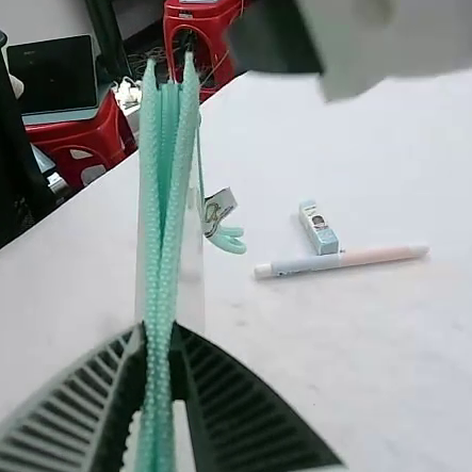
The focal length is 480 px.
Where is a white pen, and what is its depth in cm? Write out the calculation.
Pixel: (320, 262)
Endpoints: (254, 272), (428, 248)
Apparent size = √((428 − 254)² + (272 − 248)²) = 176 px
Real size ≈ 14.7 cm
Depth = focal length × real size ÷ apparent size = 480 × 14.7 ÷ 176 = 40.1 cm
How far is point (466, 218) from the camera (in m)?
0.424
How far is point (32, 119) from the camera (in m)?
1.397
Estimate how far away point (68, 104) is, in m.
1.395
